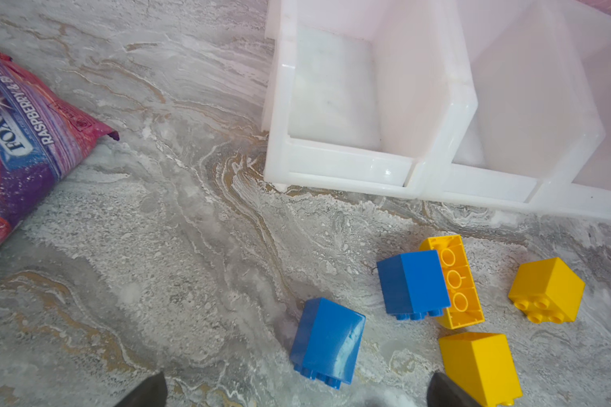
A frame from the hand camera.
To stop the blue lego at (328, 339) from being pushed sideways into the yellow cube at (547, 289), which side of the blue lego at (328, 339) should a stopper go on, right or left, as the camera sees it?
Right.

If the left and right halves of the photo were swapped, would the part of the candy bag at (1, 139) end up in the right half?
Yes.

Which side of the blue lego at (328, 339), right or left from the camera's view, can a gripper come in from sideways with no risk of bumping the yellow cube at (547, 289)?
Left.

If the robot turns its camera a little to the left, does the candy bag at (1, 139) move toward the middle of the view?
Yes.

